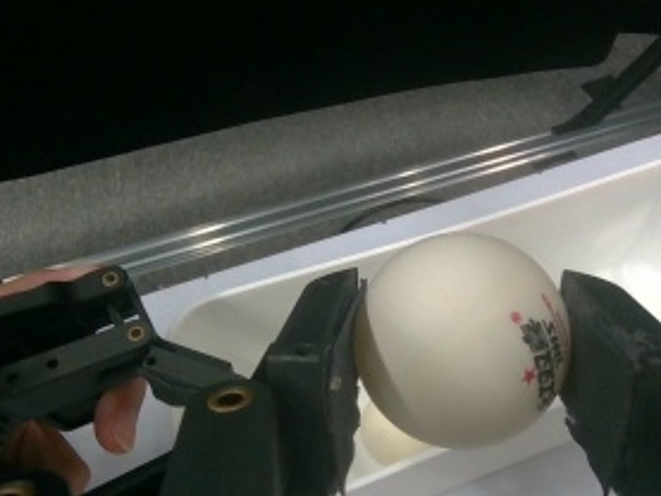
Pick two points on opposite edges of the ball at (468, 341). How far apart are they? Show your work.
Physical span: about 3.5 cm
Endpoints: (359, 341), (566, 341)
Span in the image = 566 - 359 = 207 px
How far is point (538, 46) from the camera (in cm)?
123.6
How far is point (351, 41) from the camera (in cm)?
110.0
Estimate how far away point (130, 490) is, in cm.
6.5
